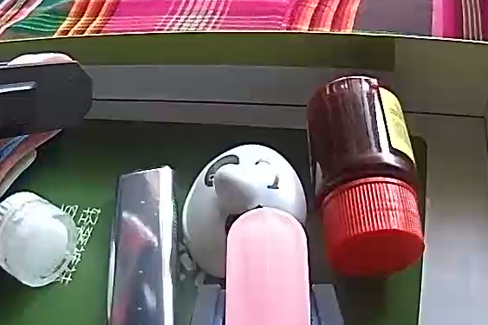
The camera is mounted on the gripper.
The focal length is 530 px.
**What distance is the red cap from the camera at? No need to be exact. Use a full sentence.**
Measured from the camera, the red cap is 13 cm away.

**how wide is the red cap, more than 1.2 cm? Write 1 for yes and 0 for no.**
1

